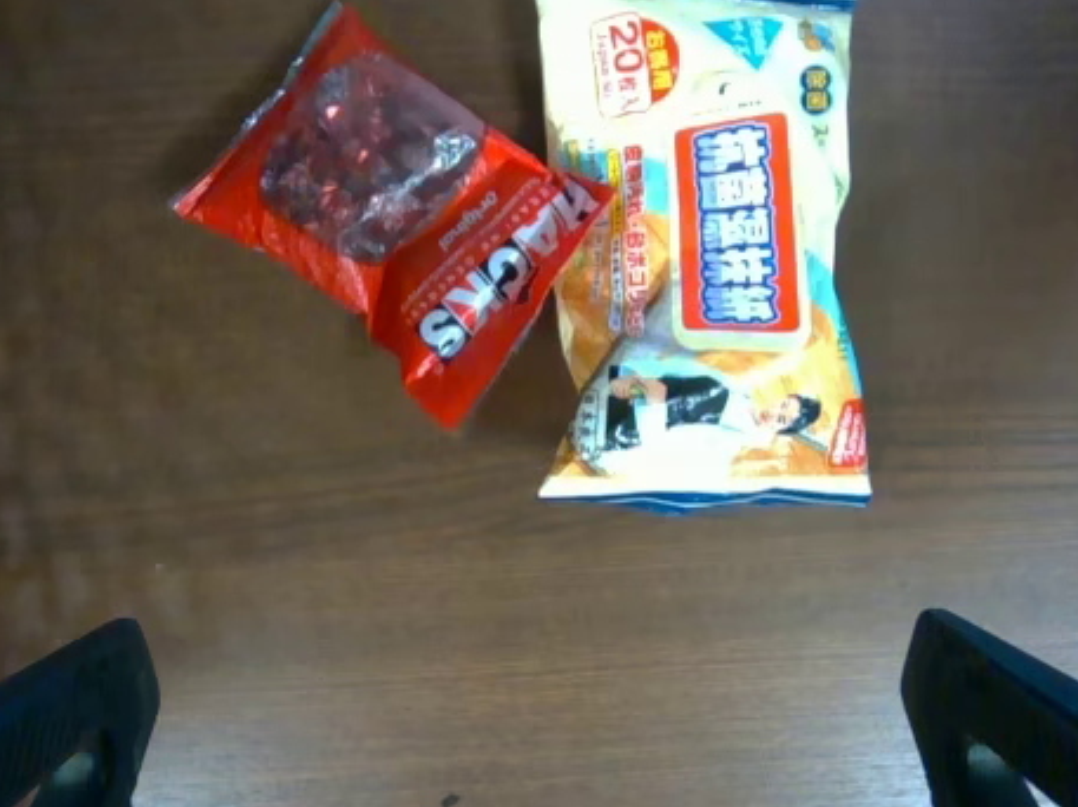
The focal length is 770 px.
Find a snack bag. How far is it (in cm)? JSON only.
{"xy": [369, 182], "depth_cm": 30.0}
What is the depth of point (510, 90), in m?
0.333
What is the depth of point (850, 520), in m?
0.331
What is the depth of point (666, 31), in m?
0.298
